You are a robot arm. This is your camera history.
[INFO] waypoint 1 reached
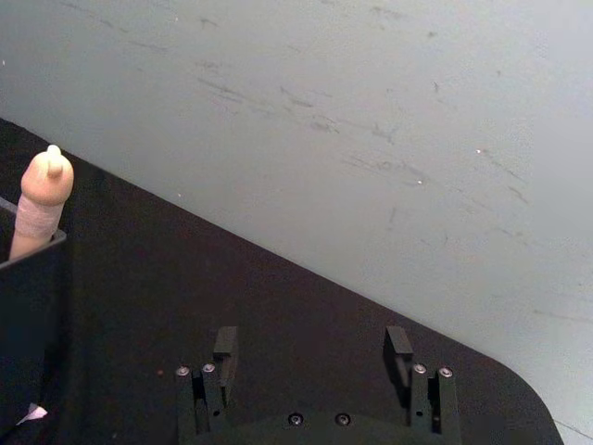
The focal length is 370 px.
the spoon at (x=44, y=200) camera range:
14.4 centimetres
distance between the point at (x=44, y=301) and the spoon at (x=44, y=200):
5.7 centimetres
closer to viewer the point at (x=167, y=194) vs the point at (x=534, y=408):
The point at (x=534, y=408)
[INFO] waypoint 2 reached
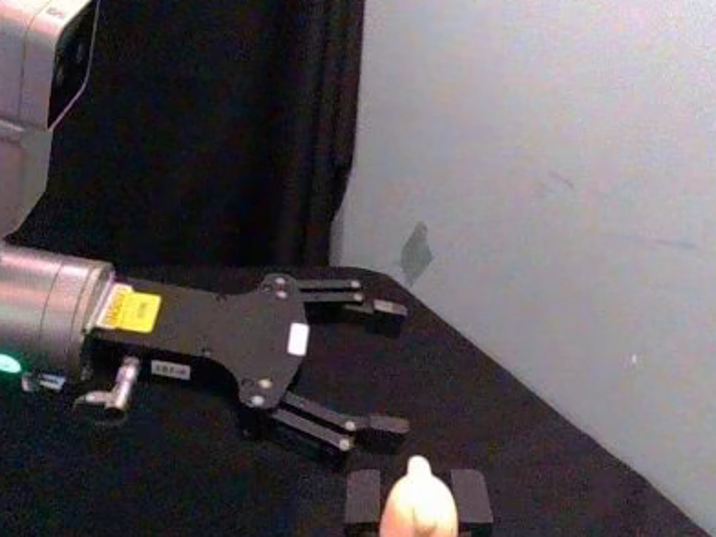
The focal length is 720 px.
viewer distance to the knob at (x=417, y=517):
13.8 centimetres
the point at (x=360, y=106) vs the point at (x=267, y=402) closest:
The point at (x=267, y=402)
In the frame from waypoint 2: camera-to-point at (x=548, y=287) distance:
61.1 centimetres
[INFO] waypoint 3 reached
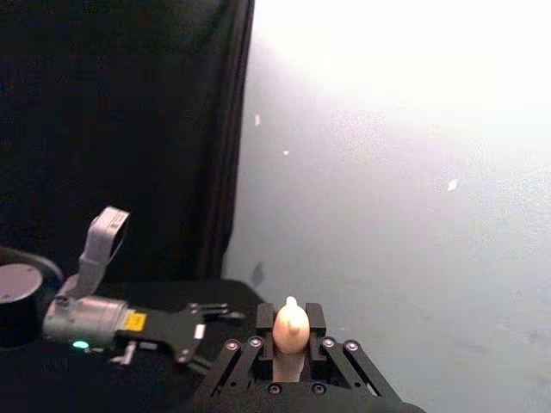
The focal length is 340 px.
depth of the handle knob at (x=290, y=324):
13.8 centimetres
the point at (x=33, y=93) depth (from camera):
79.7 centimetres
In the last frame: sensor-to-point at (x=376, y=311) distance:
53.8 centimetres
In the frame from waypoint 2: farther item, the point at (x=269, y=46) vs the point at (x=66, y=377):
The point at (x=269, y=46)
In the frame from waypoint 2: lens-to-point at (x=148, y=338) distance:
32.8 centimetres
